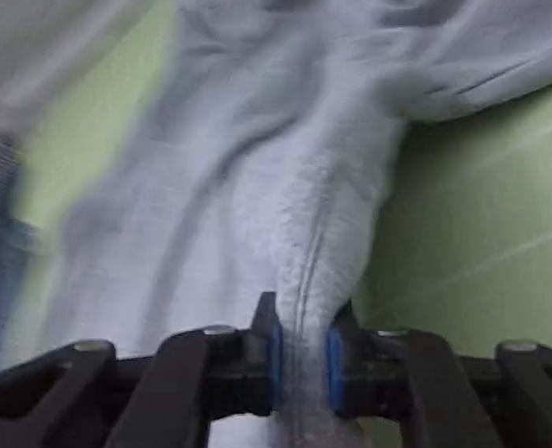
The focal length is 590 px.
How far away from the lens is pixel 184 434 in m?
0.067

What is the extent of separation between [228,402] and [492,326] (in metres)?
0.179

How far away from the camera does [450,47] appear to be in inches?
10.69

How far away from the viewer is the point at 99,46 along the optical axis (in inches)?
28.66

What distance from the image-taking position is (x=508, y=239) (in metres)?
0.249

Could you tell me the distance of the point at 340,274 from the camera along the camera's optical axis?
0.143 m

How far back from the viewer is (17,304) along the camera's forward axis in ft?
2.184

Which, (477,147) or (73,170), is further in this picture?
(73,170)

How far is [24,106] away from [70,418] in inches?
34.36

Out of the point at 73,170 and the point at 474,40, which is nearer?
the point at 474,40

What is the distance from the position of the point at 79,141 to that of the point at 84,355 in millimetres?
646

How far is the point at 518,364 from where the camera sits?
8.4cm

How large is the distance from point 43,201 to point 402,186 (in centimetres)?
56.7

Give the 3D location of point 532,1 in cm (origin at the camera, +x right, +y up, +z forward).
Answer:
(12.4, 10.5, 25.0)

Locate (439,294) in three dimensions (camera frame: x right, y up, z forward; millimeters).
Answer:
(76, -34, 268)

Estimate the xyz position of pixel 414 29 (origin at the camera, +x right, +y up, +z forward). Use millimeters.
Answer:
(74, 103, 294)

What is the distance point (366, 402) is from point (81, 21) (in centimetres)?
72.7

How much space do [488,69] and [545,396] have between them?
219 millimetres

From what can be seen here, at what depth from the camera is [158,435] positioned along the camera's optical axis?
6.7cm

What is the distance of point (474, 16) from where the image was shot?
26.7 cm
